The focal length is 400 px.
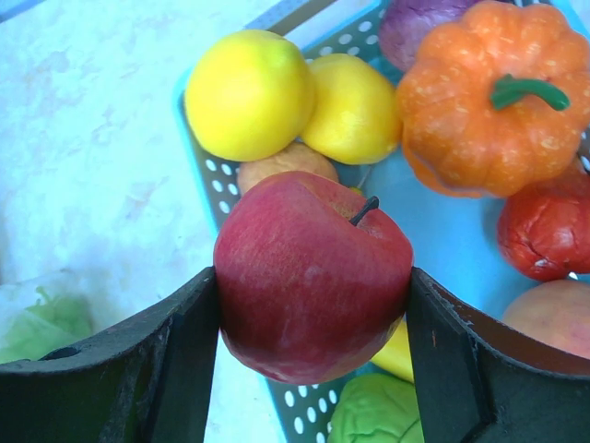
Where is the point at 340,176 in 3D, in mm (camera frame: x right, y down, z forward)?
(34, -32, 288)

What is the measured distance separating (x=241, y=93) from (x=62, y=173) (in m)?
0.312

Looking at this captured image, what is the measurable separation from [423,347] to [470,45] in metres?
0.119

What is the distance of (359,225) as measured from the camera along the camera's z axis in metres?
0.132

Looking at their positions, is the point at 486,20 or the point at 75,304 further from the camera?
the point at 75,304

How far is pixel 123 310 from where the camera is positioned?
38.0 cm

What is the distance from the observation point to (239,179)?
0.865 feet

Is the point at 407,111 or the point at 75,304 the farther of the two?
the point at 75,304

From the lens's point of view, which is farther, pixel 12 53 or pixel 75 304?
pixel 12 53

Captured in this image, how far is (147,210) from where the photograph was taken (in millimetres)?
376

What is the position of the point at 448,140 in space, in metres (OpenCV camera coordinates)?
(0.063, -0.033, 0.158)

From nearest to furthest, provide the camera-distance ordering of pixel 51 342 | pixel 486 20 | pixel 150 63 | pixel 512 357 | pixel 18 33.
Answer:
pixel 512 357, pixel 486 20, pixel 51 342, pixel 150 63, pixel 18 33

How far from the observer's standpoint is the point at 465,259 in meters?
0.249

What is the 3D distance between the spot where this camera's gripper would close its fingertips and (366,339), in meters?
0.034

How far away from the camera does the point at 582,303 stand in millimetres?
176

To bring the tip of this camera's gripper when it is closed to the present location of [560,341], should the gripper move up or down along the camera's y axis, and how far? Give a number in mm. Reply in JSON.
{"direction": "down", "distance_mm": 33}

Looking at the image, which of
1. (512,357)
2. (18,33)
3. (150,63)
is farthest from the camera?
(18,33)

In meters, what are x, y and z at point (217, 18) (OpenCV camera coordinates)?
(-0.068, -0.179, 0.359)

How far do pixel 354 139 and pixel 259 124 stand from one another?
0.190 ft

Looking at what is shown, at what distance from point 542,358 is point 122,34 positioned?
17.99 inches

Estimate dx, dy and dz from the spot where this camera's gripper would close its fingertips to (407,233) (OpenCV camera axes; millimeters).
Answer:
(69, -13, 118)

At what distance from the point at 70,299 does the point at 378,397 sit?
328 mm

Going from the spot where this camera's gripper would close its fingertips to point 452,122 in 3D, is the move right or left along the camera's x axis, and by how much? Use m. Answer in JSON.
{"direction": "right", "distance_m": 0.055}

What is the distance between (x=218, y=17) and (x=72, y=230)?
0.253m

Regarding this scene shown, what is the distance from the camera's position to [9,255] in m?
0.459

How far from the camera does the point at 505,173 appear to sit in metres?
0.151

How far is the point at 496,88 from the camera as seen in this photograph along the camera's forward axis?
148mm
